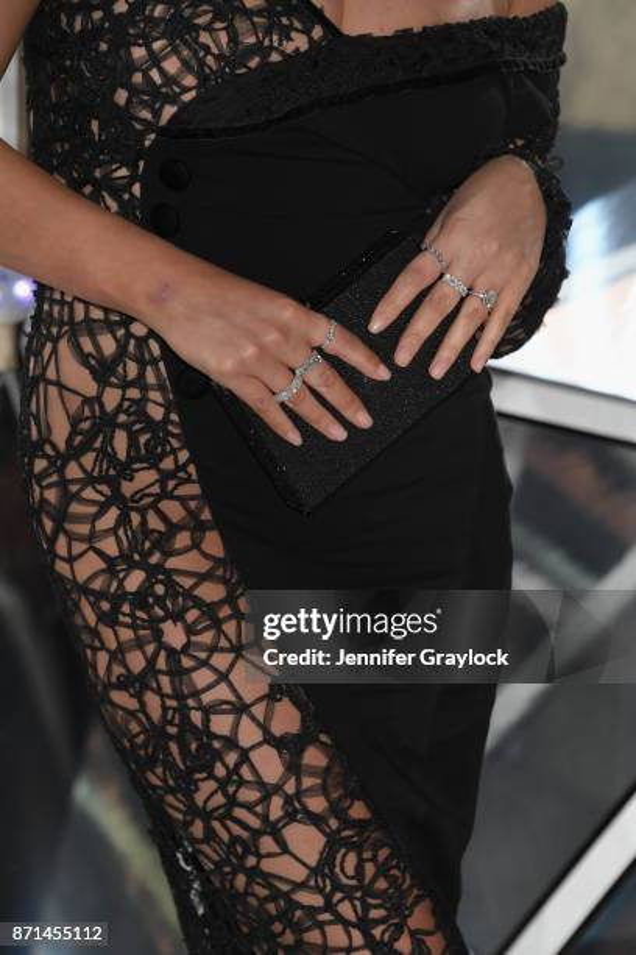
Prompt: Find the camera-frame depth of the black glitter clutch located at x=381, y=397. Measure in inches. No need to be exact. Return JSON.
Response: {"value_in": 49}

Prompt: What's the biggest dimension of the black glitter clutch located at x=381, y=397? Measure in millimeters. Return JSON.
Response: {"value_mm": 240}

